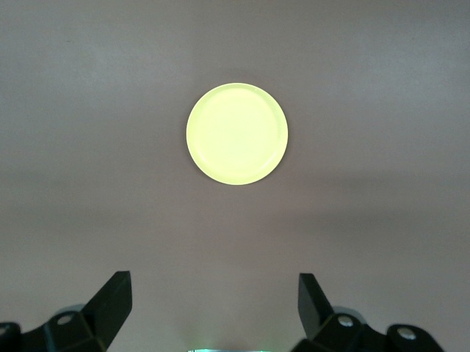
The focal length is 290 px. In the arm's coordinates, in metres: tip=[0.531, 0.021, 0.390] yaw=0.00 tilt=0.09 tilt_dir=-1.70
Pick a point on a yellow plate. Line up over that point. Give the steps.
Yellow plate: pixel (237, 125)
Spot straight below the gripper: (231, 166)
Error right in the picture ≈ 0.012 m
Error up in the picture ≈ 0.078 m
Picture right, in the arm's axes = (cos(yaw), sin(yaw)) = (cos(0.00), sin(0.00)) = (1.000, 0.000)
Picture up, in the arm's axes = (-sin(yaw), cos(yaw)) = (0.000, 1.000)
Move = error right × picture right + error up × picture up = 0.012 × (1.000, 0.000) + 0.078 × (0.000, 1.000) = (0.012, 0.078) m
Target = tip + move = (0.531, 0.021) + (0.012, 0.078) = (0.543, 0.099) m
Distance to move = √(0.012² + 0.078²) = 0.079 m
Already lined up (within 0.02 m)? 0.079 ≥ 0.02, so no
